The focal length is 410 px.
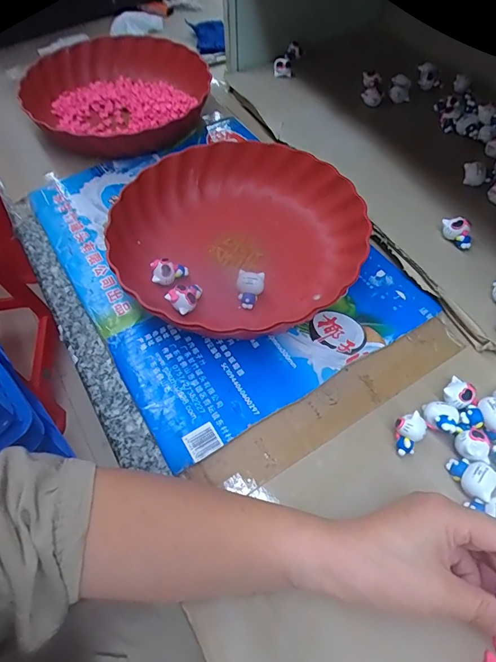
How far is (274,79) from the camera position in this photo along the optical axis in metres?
0.601

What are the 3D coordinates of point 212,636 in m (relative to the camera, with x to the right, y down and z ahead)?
(-0.023, 0.198, 0.265)

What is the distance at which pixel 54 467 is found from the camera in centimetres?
27.2

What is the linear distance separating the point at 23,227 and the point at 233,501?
402 millimetres

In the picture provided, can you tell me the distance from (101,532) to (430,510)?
19.9cm

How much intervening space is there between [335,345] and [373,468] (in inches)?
4.36

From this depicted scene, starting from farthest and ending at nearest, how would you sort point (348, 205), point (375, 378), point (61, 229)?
point (61, 229)
point (348, 205)
point (375, 378)

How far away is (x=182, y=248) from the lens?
0.434 meters

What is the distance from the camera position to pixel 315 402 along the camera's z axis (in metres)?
0.348

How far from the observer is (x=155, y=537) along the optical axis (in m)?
0.248

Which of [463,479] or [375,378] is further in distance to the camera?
[375,378]

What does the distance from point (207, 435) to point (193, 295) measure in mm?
128

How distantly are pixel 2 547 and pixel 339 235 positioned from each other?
0.369 m

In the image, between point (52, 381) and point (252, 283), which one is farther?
point (52, 381)

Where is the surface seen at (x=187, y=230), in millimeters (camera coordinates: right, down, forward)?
(-66, -109, 447)

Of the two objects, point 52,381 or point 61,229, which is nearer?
point 61,229

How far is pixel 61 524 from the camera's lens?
250mm

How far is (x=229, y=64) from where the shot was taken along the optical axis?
622 millimetres

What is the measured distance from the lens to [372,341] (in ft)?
1.235

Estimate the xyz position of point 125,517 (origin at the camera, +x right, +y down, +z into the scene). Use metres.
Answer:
(-0.076, 0.115, 0.253)

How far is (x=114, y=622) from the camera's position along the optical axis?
0.382 m

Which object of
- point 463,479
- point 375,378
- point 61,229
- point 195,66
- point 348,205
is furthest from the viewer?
point 195,66

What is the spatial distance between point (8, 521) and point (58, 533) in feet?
0.096
